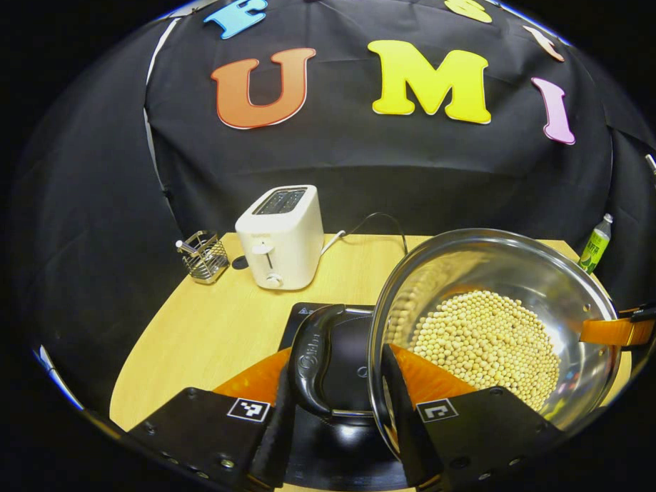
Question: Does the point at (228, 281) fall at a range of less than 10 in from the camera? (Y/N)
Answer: N

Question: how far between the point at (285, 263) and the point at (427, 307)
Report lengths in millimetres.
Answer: 258 mm

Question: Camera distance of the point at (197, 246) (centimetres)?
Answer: 42.6 cm

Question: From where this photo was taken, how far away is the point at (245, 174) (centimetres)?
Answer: 58.9 cm

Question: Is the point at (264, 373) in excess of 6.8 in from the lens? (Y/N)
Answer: N

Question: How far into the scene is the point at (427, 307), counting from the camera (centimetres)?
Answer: 18.4 cm

